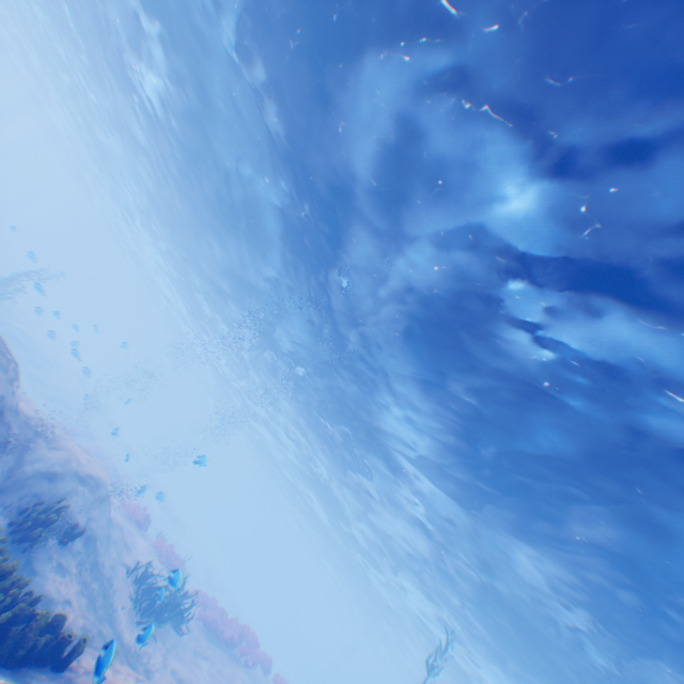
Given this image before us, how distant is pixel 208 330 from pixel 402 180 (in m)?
31.0

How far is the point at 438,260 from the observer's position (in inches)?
384

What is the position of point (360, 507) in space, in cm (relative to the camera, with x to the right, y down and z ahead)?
(145, 1278, 2647)

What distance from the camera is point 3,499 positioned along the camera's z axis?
7359 mm

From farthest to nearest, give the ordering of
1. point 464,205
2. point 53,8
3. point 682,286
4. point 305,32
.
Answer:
point 53,8, point 305,32, point 464,205, point 682,286

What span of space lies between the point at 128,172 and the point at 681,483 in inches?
1503

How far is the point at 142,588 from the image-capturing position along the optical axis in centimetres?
1227

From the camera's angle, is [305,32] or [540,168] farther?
[305,32]

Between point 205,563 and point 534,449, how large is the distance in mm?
46962

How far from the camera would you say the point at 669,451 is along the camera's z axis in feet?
25.0

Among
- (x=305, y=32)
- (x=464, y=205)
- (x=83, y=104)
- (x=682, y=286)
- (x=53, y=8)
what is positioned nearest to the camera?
(x=682, y=286)

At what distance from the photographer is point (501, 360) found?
984 centimetres

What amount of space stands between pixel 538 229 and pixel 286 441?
3095 centimetres

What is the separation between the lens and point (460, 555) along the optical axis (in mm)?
17812

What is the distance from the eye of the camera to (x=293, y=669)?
6706cm

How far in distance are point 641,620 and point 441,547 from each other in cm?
959

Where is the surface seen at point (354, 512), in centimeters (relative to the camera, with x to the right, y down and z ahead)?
(102, 1421, 2850)

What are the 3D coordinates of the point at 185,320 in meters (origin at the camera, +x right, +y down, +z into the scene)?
(-19.57, -2.74, 42.75)

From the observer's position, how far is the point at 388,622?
132ft

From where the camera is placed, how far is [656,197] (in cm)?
580

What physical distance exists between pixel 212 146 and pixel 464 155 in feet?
44.0

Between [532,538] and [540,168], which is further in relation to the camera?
[532,538]

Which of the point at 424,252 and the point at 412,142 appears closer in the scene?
the point at 412,142
